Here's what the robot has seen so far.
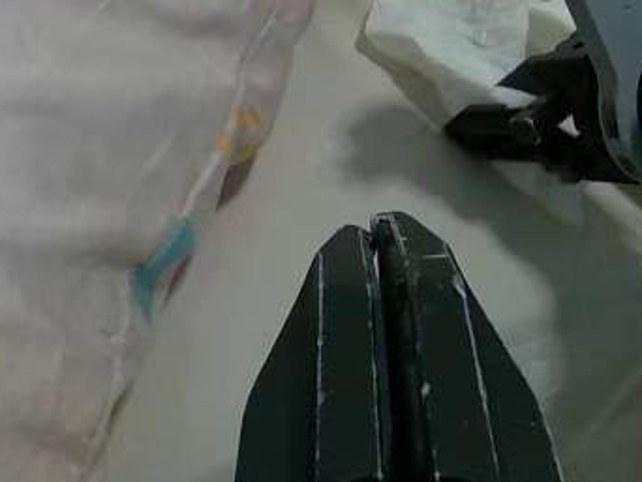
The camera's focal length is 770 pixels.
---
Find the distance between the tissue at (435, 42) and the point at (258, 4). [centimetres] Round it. 13
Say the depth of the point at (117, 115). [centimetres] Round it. 23
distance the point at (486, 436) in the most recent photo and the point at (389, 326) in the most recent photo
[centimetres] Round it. 2
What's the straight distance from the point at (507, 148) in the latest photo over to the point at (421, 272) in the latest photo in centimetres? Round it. 28
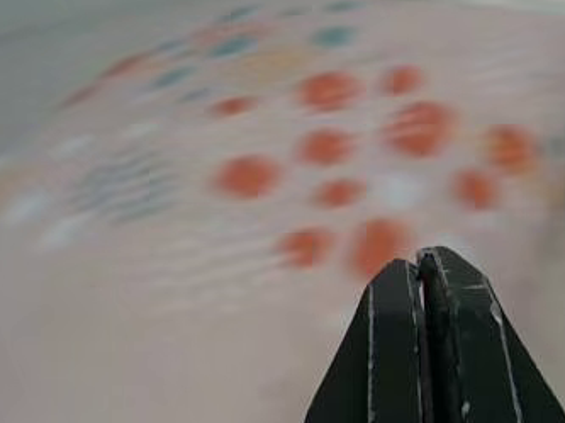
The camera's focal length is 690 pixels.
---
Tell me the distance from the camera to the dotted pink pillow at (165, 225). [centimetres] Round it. 36
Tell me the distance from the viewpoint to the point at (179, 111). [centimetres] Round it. 43
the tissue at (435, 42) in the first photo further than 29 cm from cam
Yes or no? Yes.
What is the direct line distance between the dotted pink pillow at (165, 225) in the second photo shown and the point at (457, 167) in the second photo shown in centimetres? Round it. 16
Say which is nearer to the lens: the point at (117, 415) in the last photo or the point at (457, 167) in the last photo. point at (117, 415) in the last photo
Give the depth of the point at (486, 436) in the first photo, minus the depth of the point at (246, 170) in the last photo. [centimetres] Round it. -31
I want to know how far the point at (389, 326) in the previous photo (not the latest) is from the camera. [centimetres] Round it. 8
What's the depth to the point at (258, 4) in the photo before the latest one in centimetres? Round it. 31
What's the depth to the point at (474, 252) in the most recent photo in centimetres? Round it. 36
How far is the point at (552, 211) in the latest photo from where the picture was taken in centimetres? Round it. 41
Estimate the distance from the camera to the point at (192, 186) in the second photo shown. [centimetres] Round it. 37
